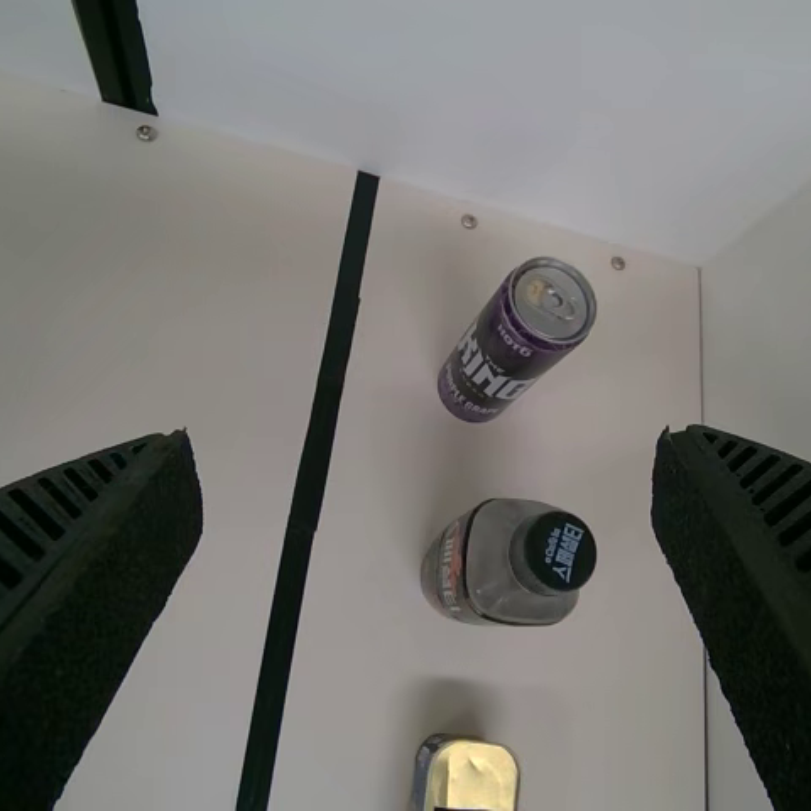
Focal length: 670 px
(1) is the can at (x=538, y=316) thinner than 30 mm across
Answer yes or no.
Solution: No
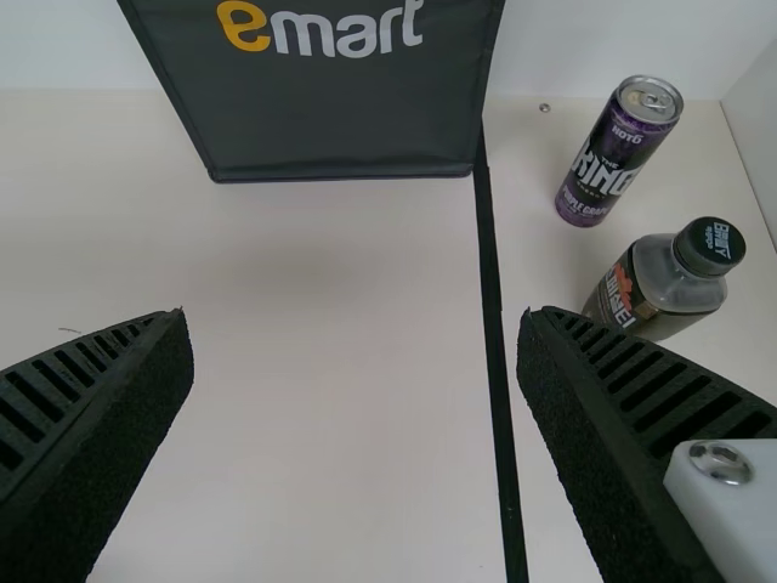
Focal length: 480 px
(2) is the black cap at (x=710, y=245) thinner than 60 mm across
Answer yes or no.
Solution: Yes
